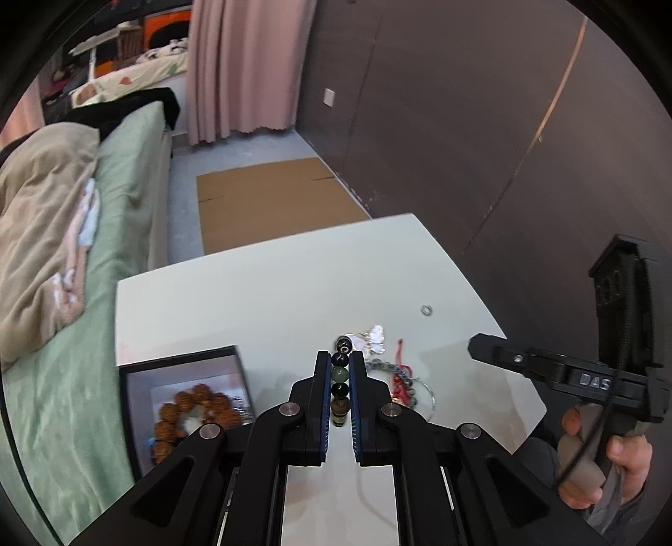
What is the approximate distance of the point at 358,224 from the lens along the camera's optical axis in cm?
36.1

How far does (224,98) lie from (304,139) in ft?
1.943

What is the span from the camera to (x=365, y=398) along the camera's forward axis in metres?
0.087

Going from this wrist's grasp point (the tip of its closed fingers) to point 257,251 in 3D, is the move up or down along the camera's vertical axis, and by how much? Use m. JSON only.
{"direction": "up", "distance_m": 0.083}

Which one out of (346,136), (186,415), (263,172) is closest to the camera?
(186,415)

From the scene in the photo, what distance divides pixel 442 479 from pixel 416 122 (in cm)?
91.5

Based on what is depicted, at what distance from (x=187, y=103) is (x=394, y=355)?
5.118ft

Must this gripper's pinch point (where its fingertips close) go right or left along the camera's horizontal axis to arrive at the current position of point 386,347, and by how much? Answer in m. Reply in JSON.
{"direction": "right", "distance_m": 0.050}

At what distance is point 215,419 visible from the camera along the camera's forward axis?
0.166 meters

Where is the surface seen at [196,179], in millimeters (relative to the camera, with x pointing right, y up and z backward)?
(-717, 570, -1076)

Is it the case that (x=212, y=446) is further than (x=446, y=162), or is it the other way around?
(x=446, y=162)

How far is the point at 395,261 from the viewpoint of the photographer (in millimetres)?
331

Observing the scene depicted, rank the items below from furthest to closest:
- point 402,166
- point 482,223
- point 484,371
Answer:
point 402,166
point 482,223
point 484,371

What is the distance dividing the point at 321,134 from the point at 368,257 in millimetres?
1251

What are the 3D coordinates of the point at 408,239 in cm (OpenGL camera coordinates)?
(10.2, 7.6, -36.0)

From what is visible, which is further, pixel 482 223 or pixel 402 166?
pixel 402 166

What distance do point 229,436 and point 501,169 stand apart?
0.724 meters

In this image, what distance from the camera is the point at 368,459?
0.065 m

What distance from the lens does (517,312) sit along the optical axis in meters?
0.581

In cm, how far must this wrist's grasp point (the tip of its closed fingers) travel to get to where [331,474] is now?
13.1

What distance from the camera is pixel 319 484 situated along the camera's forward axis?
0.174m

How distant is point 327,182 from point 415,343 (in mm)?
1109

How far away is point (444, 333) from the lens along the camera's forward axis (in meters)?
0.282

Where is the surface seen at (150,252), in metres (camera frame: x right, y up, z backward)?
(-0.433, 0.090, -0.476)

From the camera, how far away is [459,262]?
0.735m

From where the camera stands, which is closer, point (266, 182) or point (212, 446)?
point (212, 446)

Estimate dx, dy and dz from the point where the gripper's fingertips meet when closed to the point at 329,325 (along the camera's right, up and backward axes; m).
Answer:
(-0.008, 0.000, -0.134)
